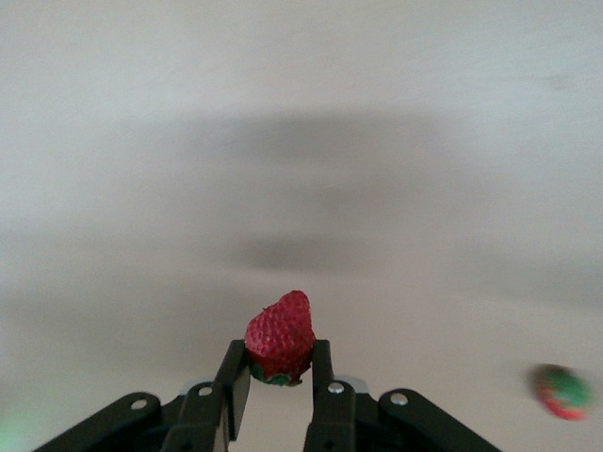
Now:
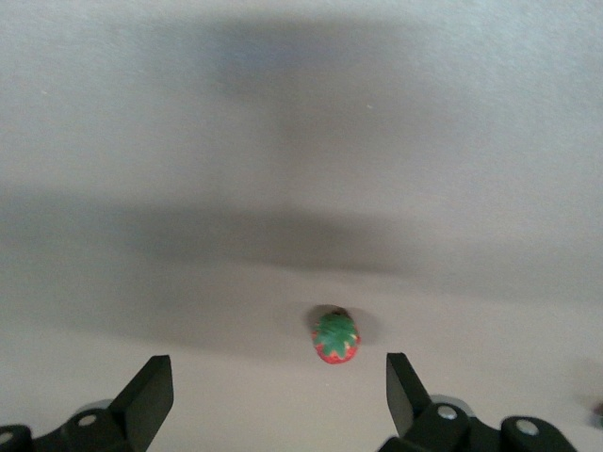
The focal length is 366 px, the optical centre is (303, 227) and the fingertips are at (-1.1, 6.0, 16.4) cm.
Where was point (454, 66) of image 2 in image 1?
out of view
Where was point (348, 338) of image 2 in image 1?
[584, 396]
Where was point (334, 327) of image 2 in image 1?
[567, 384]
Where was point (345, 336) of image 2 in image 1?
[581, 394]
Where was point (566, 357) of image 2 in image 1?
out of view
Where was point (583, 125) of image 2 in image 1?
out of view
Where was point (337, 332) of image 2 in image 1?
[573, 389]
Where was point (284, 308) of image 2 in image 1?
[502, 368]
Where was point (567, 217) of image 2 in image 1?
out of view
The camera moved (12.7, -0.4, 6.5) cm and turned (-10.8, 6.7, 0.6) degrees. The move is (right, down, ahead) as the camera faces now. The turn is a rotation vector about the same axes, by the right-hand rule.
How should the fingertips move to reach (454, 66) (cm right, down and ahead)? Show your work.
In image 1: out of view, so can't triangulate
Estimated depth ≈ 17.1 cm
Right of the camera = (x - centre x) * depth / focal length = (454 - 303) * 17.1 / 366 = 7.1 cm
Down from the camera = (y - centre y) * depth / focal length = (66 - 227) * 17.1 / 366 = -7.5 cm
Offset = (right, down, depth) - fingertips = (7.1, -7.5, 17.1) - (-1.1, 6.0, 16.4) = (8.2, -13.5, 0.7) cm
Between the fingers? no
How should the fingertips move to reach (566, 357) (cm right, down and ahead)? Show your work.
In image 1: out of view, so can't triangulate
Estimated depth ≈ 23.2 cm
Right of the camera ≈ 16.9 cm
Down from the camera ≈ 8.4 cm
Offset = (right, down, depth) - fingertips = (16.9, 8.4, 23.2) - (-1.1, 6.0, 16.4) = (18.0, 2.4, 6.8) cm
Between the fingers? no
